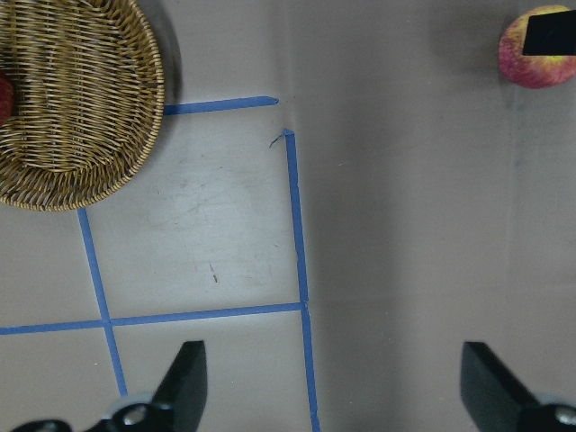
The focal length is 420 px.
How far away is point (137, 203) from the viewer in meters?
0.460

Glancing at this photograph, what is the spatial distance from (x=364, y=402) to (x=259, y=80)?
415 mm

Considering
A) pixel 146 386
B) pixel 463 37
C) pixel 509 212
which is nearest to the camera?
pixel 463 37

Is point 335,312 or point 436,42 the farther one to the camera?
point 335,312

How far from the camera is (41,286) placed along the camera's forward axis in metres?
0.490

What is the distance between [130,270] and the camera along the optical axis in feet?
1.588

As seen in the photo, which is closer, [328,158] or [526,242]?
[328,158]

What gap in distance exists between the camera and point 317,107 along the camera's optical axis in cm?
43.1

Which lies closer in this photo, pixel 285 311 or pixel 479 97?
pixel 479 97

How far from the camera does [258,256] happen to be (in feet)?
1.576

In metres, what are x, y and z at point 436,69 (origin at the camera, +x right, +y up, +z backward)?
(0.141, 0.147, -0.421)

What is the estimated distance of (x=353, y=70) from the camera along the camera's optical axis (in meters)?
0.421

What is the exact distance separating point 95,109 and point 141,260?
171 millimetres

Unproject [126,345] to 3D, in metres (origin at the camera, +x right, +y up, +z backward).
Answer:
(-0.208, -0.158, -0.514)

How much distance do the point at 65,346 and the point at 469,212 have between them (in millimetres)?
505

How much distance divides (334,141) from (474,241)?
19.8cm

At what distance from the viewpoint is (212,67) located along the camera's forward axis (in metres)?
0.418

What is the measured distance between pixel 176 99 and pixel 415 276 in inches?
12.89

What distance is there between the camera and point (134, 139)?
428 mm

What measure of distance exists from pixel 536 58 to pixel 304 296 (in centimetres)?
33.4

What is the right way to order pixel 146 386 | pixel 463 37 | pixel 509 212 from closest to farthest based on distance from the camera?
1. pixel 463 37
2. pixel 509 212
3. pixel 146 386

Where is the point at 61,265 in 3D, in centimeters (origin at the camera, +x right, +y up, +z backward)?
(-26.9, -5.6, -48.1)

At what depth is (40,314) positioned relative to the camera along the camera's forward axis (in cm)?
50.0
